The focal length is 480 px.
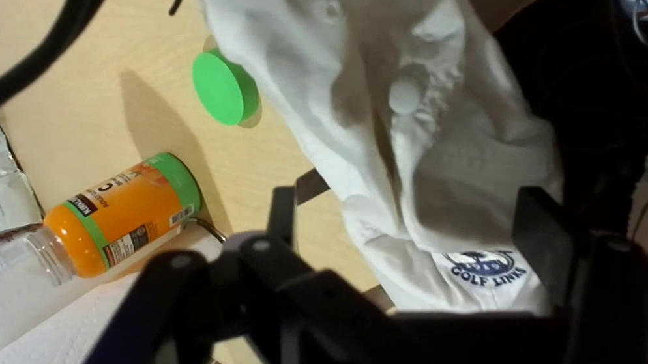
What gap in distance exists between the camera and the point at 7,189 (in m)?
1.151

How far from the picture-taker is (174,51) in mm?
471

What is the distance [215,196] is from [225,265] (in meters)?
0.456

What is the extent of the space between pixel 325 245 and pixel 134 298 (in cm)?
36.7

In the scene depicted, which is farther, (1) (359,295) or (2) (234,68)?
(2) (234,68)

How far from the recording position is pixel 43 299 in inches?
21.31

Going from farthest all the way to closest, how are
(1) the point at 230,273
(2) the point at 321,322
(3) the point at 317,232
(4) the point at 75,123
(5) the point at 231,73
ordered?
1. (4) the point at 75,123
2. (3) the point at 317,232
3. (5) the point at 231,73
4. (1) the point at 230,273
5. (2) the point at 321,322

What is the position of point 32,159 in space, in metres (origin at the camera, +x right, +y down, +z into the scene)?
(-0.653, -0.050, 1.069)

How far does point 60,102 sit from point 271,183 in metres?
0.497

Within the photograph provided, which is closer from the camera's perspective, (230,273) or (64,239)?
(230,273)

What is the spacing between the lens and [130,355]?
8.5cm

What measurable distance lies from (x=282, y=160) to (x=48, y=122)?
0.625m

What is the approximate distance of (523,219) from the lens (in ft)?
0.529

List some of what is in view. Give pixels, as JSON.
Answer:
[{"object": "cap", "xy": [356, 59]}]

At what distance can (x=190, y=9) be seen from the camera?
422 millimetres

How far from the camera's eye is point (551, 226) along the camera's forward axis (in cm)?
14.0

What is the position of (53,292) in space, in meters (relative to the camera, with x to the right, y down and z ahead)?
(-0.307, 0.126, 0.547)

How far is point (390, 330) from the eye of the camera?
84 mm
